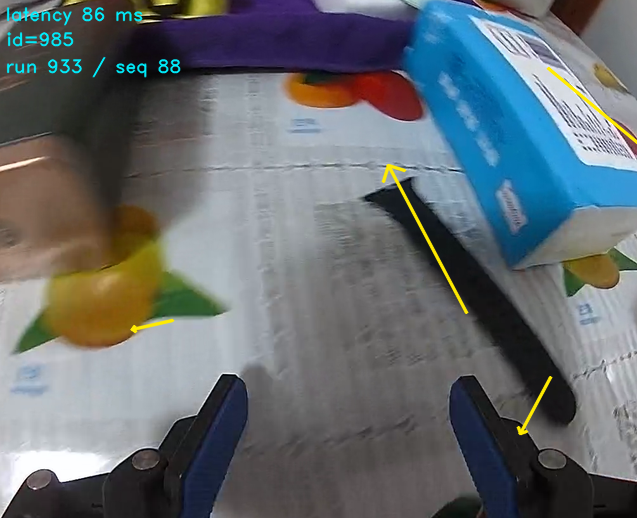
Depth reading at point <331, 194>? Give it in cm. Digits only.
17.2
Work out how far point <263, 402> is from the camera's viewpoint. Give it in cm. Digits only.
12.3
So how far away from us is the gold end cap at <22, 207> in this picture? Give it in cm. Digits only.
9.8
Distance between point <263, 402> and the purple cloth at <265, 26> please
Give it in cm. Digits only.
18.3
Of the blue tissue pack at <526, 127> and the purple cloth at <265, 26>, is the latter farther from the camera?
Yes
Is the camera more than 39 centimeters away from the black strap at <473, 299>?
No
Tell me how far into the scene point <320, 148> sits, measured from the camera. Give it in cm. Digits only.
18.6
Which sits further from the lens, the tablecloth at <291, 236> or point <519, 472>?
tablecloth at <291, 236>
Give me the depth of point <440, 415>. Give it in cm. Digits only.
12.8
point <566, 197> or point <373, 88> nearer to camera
point <566, 197>
